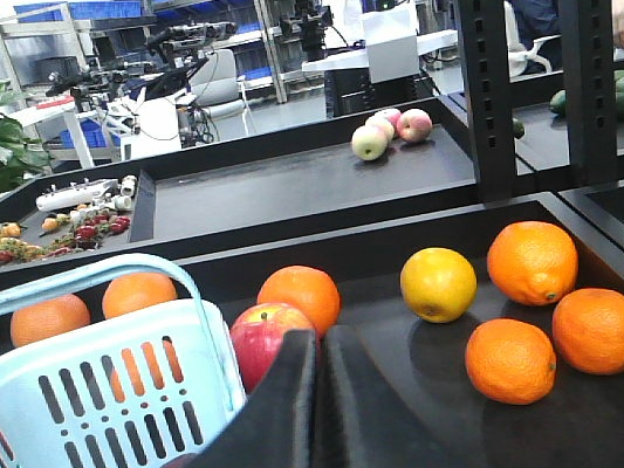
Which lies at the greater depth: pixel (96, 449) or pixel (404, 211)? Pixel (404, 211).
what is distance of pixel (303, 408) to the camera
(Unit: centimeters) 8.7 cm.
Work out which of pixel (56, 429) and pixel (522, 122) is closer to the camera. Pixel (56, 429).
